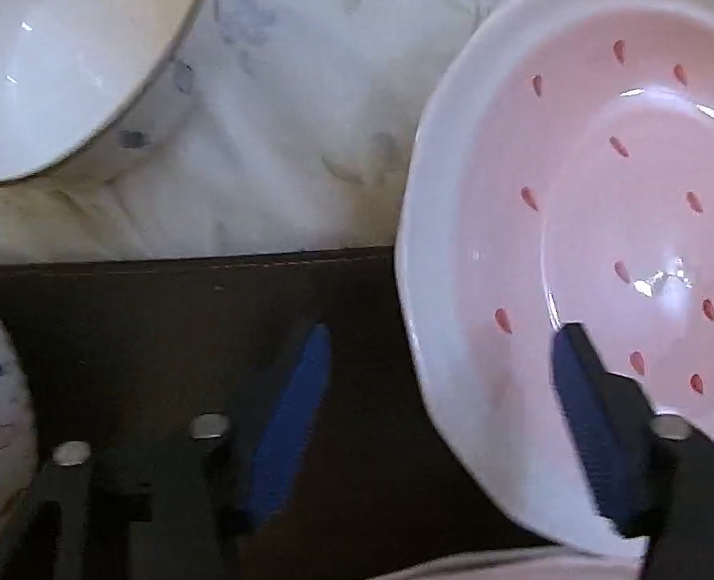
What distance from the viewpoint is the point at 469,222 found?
128 mm

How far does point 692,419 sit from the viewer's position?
0.140 metres

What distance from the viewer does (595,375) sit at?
8.8cm

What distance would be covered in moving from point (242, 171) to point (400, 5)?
78 mm

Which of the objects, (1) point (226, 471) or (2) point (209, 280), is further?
(2) point (209, 280)

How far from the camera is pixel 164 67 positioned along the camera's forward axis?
3.93 inches

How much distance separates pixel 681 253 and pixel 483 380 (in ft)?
0.283

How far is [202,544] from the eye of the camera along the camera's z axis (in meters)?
0.060

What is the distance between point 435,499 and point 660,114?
15.3 cm

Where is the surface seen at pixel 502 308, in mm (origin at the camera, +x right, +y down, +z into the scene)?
(40, 6, 133)

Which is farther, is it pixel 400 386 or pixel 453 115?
pixel 400 386

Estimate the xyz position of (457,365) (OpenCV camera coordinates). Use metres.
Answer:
(0.025, 0.019, 0.121)

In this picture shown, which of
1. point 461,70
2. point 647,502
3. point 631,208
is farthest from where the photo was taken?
point 631,208

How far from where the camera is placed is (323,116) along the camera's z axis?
0.149 meters

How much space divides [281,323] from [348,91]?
0.076 metres

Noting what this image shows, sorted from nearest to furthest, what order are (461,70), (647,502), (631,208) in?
(647,502), (461,70), (631,208)

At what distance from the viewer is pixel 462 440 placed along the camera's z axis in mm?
113

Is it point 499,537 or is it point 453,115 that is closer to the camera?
point 453,115

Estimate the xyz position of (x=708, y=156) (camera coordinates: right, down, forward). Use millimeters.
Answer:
(126, -44, 138)

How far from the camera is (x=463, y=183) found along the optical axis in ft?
0.408

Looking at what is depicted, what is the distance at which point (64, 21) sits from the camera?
14.4 centimetres

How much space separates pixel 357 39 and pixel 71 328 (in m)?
0.140

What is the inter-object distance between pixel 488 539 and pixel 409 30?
178 millimetres
